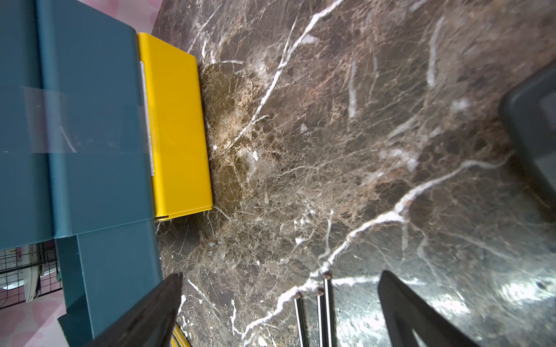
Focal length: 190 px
Per the wrist feed, pointing the jaws at the yellow lowest drawer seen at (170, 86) needs a move up.
Compared with the jaws, the yellow lowest drawer is off to the left.
